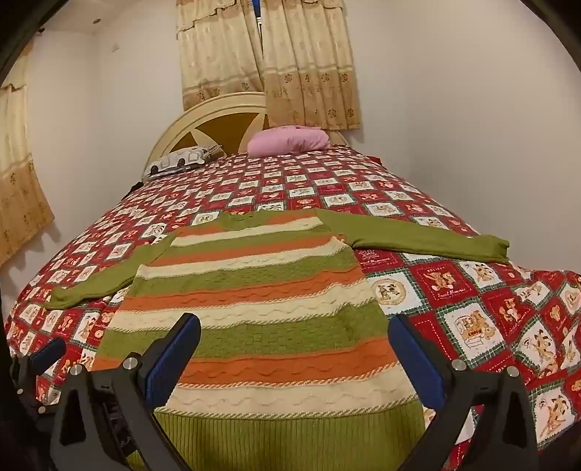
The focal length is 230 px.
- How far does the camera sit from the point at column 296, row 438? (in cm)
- approx. 13.8 centimetres
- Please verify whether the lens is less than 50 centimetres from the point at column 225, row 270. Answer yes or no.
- yes
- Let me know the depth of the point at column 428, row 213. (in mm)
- approx. 504 millimetres
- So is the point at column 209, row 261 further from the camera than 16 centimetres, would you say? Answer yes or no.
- yes
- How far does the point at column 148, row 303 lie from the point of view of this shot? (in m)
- approx. 0.299 metres
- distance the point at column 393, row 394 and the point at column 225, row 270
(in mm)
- approx. 301 millimetres
